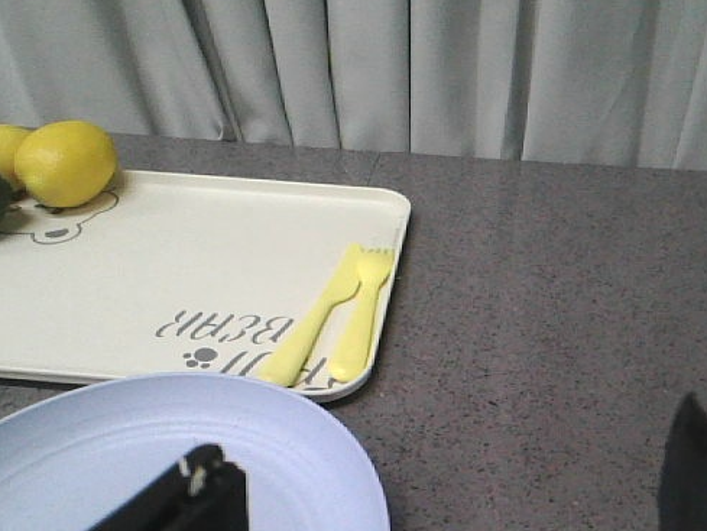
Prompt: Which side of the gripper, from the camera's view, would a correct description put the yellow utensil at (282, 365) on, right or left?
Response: Left

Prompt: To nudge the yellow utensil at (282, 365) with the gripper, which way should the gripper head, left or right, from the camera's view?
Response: Left

